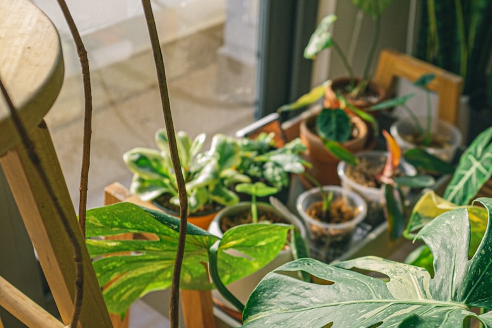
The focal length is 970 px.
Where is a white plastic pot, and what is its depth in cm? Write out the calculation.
Position in the image: (435, 128)
Edges: (390, 128), (461, 143)
Span in the image = sqrt((461 - 390)**2 + (143 - 128)**2) = 73 px
Actual span ~ 11.4 cm
Distance from the camera = focal length * actual span / span in the image = 970 * 11.4 / 73 = 151.5 cm
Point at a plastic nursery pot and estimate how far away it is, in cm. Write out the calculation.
Position in the image: (256, 276)
Edges: (246, 300), (249, 202)
Span in the image = sqrt((249 - 246)**2 + (300 - 202)**2) = 98 px
Actual span ~ 11.8 cm
Distance from the camera = focal length * actual span / span in the image = 970 * 11.8 / 98 = 116.8 cm
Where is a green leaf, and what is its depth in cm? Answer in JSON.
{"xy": [405, 309], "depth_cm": 76.3}
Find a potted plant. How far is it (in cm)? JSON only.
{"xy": [487, 166], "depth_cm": 114.9}
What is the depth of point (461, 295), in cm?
77.7
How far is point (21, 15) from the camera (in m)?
0.734
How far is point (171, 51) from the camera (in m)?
1.439
